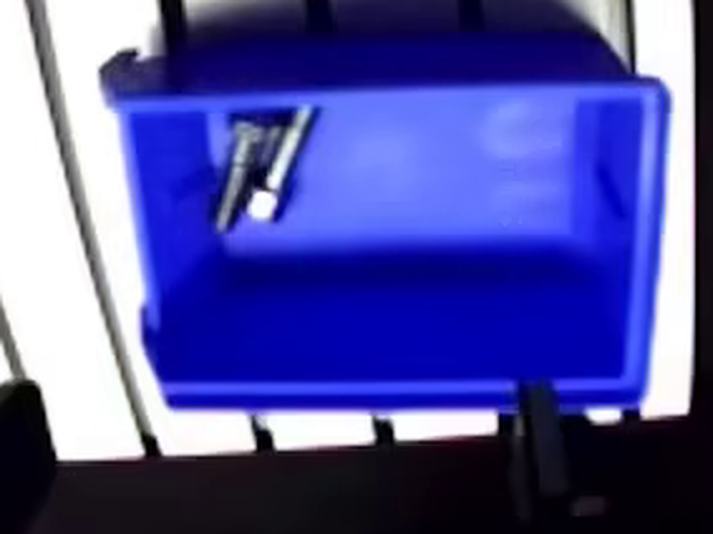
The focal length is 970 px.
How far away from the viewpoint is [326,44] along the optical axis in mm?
304

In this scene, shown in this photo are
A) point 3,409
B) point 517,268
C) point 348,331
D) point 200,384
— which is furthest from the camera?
point 517,268

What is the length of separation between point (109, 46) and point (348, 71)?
104mm

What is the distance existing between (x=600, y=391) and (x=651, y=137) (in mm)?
84

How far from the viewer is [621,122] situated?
0.928ft

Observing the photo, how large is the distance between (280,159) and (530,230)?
9.3 cm

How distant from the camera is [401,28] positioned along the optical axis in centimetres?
31.6

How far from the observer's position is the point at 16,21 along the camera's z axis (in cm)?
32.3

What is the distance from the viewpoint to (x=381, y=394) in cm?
29.5

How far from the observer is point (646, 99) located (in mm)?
248

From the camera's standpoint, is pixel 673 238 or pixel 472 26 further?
pixel 673 238

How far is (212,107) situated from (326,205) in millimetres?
97

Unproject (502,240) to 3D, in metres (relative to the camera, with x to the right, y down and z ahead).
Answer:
(0.053, -0.010, 0.346)

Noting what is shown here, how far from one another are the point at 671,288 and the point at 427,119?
11.3 centimetres

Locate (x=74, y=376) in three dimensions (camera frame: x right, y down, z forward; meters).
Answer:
(-0.117, 0.045, 0.388)

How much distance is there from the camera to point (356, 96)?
25.0 centimetres

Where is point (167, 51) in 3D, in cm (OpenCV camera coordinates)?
(-6.7, -7.5, 32.8)

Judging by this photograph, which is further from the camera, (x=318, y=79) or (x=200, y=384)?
(x=200, y=384)

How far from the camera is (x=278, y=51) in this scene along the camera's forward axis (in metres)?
0.296

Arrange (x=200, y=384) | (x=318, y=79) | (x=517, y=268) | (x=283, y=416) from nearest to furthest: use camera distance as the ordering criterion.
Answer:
(x=318, y=79)
(x=200, y=384)
(x=517, y=268)
(x=283, y=416)

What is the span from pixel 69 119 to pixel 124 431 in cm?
13.4

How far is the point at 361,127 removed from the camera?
331 mm

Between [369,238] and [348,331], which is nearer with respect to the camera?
[348,331]
